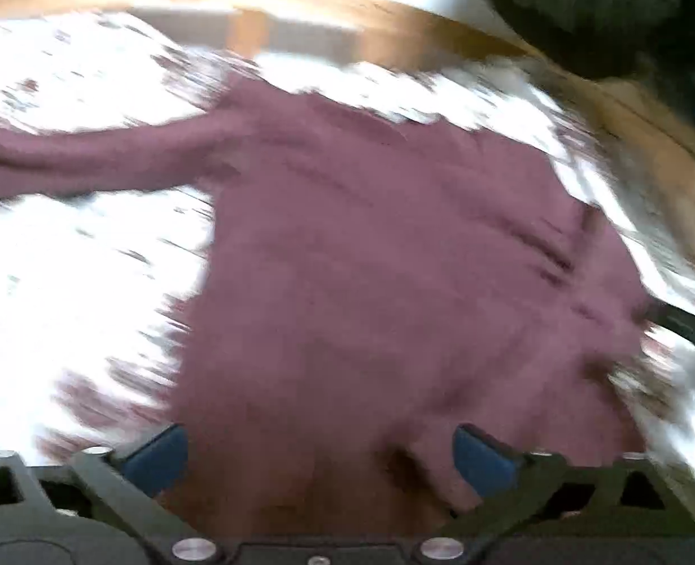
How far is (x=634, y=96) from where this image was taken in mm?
522

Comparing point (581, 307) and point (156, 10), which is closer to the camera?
point (581, 307)

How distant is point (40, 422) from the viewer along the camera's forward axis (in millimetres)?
172

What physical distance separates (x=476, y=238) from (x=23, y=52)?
52.6 cm

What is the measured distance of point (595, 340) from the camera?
1.090ft

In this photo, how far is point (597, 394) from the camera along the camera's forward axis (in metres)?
0.281

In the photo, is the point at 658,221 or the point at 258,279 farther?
the point at 658,221

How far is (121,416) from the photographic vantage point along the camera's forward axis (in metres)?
0.192

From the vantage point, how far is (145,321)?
0.248 meters

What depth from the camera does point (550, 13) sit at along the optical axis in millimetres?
379

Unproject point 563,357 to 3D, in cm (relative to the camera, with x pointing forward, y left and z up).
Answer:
(30.3, -17.3, -5.6)

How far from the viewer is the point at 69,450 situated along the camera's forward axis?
16.7 cm

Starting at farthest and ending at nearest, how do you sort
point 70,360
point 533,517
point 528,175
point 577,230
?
point 528,175, point 577,230, point 70,360, point 533,517

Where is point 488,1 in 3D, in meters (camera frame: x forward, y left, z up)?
(0.431, -0.183, 0.362)

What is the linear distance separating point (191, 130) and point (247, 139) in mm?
57

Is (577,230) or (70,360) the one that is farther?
(577,230)

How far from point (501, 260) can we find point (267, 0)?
0.458 m

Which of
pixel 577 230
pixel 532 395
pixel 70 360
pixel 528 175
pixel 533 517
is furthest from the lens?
pixel 528 175

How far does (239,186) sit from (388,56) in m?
0.405

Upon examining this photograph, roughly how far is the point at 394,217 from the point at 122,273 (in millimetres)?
242

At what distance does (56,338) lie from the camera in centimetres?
21.3

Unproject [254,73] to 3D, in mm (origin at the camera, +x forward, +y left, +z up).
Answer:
(499, 116, 278)

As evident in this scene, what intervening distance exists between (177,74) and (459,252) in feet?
1.310
